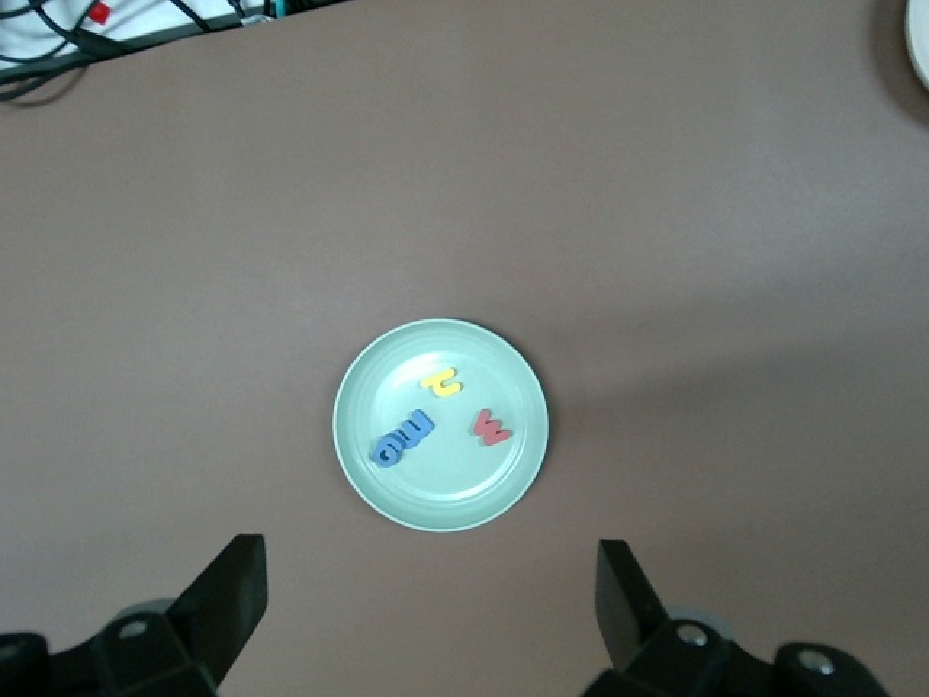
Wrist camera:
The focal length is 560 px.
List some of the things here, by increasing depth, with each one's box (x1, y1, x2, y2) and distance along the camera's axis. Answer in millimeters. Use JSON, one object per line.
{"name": "blue letter", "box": [370, 433, 404, 468], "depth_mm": 535}
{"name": "yellow letter", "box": [420, 367, 462, 398], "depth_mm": 538}
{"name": "red letter", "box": [473, 409, 512, 446], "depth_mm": 538}
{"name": "blue letter", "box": [393, 409, 434, 449], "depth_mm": 539}
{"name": "mint green plate", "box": [334, 319, 549, 531], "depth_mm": 543}

